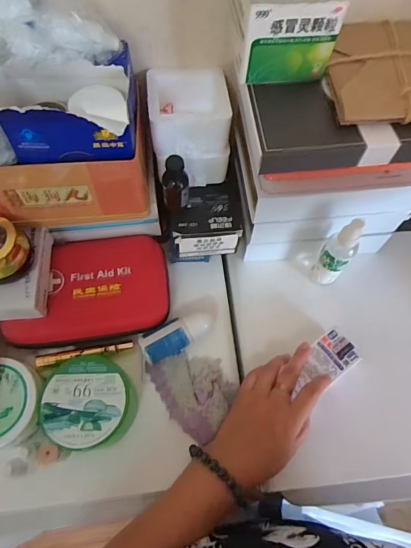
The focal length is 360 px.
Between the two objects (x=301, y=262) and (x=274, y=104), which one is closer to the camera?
(x=274, y=104)

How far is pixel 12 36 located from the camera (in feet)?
0.930

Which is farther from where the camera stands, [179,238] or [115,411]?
[179,238]

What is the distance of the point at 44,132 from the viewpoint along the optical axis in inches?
12.51

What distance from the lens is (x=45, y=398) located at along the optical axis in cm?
39.0

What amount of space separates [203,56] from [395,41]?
202 mm

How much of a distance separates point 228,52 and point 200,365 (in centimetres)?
37.1

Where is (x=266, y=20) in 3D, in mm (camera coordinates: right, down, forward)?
(52, -215, 305)

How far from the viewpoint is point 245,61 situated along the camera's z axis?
0.340 m

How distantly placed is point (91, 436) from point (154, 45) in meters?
0.423

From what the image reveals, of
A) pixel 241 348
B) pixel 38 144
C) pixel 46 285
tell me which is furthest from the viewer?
pixel 241 348

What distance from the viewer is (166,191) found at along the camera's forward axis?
1.415ft

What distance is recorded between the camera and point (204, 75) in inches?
16.62

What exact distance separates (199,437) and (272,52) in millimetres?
406

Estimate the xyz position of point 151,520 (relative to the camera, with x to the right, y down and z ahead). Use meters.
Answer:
(-0.053, 0.239, 0.348)

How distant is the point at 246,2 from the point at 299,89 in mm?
96

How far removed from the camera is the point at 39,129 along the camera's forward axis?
315 millimetres

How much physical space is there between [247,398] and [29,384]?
0.242 meters

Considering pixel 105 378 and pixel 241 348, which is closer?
pixel 105 378

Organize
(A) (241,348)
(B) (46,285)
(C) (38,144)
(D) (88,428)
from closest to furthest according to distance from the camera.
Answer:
(C) (38,144) → (D) (88,428) → (B) (46,285) → (A) (241,348)

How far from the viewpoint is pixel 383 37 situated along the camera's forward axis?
0.373 meters

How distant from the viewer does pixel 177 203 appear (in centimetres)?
44.6

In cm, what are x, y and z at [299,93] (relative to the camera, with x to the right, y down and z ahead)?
(9.6, -18.5, 36.6)
